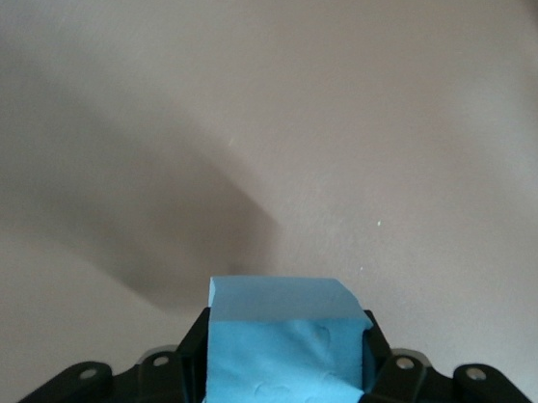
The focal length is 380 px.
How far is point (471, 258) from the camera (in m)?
0.282
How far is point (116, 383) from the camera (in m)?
0.110
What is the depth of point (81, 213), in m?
0.198
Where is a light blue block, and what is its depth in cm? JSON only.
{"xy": [285, 336], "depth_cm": 12.2}
